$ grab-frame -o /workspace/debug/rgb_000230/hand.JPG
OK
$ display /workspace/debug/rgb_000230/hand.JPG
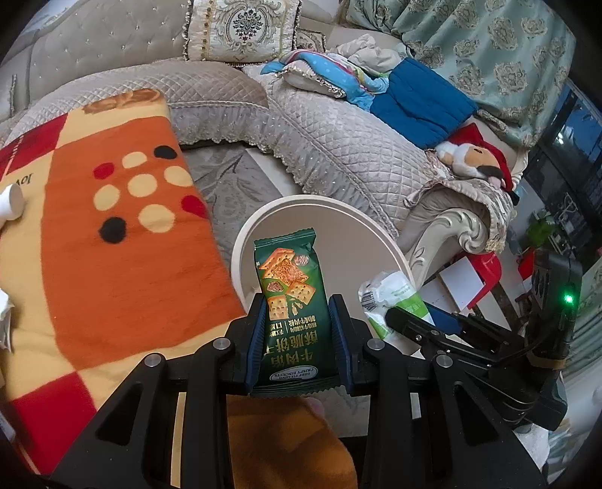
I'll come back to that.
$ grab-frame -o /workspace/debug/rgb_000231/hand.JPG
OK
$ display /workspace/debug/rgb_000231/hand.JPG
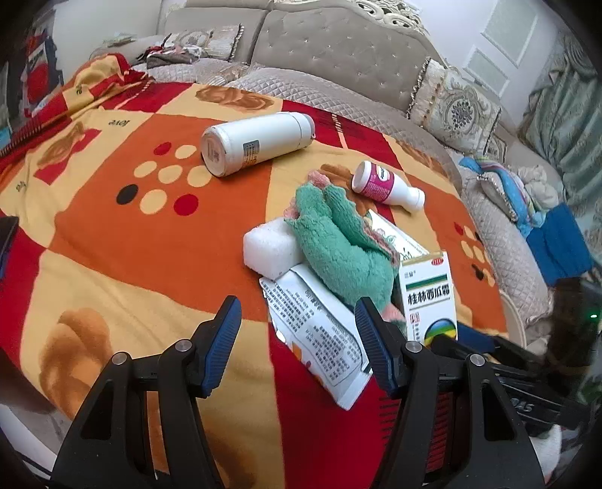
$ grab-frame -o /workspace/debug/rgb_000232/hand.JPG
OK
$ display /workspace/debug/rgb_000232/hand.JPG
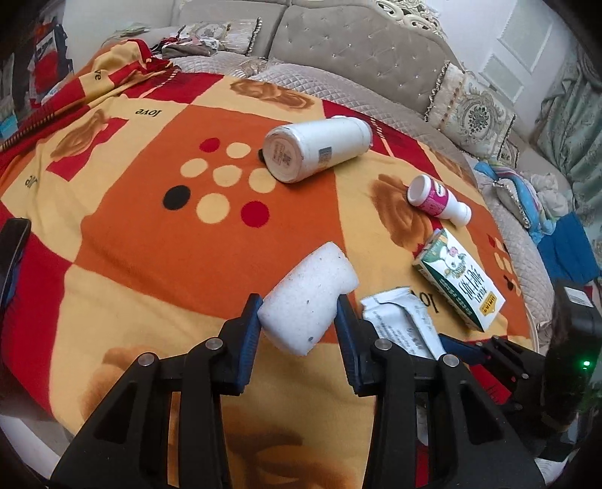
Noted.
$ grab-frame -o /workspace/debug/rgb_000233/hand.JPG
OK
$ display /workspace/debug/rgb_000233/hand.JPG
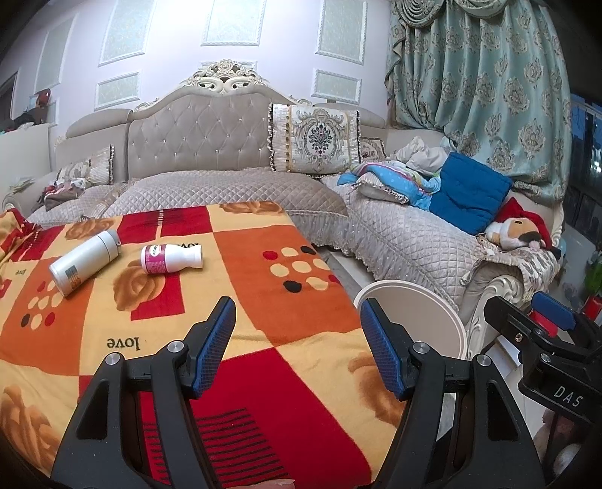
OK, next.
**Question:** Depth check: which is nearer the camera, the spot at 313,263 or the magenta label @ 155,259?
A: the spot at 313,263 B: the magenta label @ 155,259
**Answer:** B

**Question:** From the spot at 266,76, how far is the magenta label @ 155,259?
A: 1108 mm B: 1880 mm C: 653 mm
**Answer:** B

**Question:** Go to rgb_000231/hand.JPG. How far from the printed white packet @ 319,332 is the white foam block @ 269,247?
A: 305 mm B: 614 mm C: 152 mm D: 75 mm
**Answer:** D

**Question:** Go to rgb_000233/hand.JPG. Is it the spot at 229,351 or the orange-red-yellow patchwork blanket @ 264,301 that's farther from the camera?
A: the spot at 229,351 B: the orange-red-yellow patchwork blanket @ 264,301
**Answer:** B

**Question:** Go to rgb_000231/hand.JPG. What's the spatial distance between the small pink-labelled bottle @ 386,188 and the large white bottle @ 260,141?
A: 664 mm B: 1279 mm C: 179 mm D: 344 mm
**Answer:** C

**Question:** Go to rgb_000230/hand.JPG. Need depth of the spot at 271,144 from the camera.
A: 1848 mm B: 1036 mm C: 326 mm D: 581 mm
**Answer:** B

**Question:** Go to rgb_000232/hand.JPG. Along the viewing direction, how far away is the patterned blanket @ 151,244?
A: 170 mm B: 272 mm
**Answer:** A

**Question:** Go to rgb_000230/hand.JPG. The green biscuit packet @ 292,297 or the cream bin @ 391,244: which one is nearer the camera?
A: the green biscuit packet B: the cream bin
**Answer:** A

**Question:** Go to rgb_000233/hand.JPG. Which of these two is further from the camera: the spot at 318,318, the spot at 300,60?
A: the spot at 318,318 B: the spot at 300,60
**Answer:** B

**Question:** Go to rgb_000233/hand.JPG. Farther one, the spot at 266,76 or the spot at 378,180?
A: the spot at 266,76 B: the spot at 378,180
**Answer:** A

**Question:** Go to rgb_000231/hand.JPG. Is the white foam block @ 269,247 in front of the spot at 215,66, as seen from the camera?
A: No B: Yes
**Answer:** B

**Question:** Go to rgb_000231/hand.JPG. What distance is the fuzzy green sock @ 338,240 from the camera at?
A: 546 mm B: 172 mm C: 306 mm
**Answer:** B

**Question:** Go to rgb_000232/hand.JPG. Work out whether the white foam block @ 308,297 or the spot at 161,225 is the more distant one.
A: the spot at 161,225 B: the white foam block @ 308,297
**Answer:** A

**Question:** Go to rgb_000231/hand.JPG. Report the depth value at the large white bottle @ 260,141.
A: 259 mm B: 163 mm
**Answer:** A

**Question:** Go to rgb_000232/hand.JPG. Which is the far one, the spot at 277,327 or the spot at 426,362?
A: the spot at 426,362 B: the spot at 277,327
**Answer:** B

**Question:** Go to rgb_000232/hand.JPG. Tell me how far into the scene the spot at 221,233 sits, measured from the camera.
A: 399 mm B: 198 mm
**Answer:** B

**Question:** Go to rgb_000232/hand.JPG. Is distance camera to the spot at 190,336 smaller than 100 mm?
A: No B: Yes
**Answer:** A

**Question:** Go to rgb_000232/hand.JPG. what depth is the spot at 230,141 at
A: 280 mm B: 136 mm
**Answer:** A

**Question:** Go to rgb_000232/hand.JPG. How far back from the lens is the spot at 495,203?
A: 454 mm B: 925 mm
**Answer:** B

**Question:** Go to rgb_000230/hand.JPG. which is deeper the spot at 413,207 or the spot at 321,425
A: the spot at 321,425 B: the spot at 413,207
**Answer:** B

